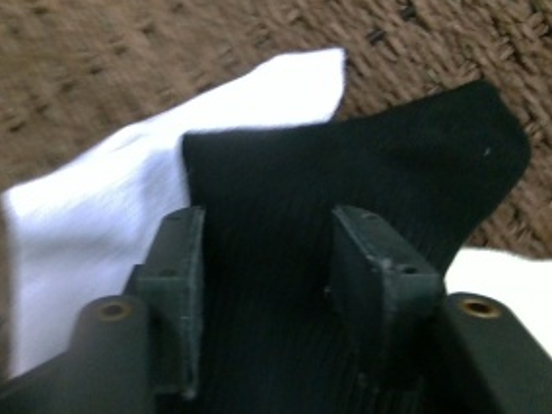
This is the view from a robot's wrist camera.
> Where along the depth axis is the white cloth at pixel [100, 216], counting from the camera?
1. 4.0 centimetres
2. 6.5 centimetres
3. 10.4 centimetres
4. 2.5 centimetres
3
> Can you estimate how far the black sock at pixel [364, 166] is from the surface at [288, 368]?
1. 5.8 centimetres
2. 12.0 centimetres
1
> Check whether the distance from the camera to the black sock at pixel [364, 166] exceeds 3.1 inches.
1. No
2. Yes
2
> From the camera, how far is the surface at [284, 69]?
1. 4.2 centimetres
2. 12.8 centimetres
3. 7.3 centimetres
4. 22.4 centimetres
2
